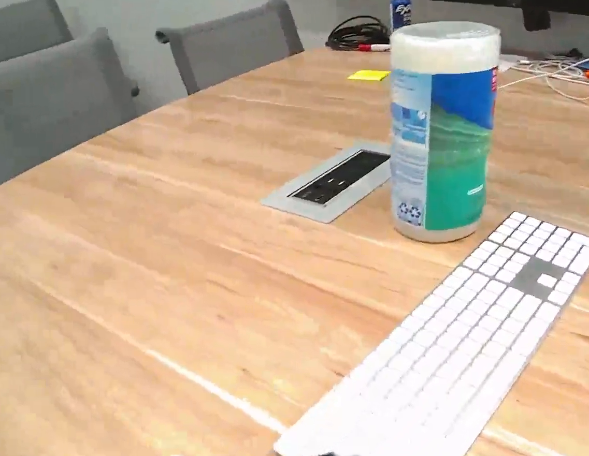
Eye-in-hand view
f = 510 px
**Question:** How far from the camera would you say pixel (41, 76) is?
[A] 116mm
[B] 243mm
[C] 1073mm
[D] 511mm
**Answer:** [C]

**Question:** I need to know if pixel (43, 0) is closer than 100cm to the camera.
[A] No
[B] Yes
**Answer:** [A]

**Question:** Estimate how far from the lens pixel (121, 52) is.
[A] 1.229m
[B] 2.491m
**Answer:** [B]

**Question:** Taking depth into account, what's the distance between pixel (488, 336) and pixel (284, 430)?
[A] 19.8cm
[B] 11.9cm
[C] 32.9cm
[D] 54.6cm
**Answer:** [A]

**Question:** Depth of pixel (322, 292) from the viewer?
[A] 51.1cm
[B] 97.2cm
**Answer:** [A]

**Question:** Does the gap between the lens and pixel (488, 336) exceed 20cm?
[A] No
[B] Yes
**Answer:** [B]

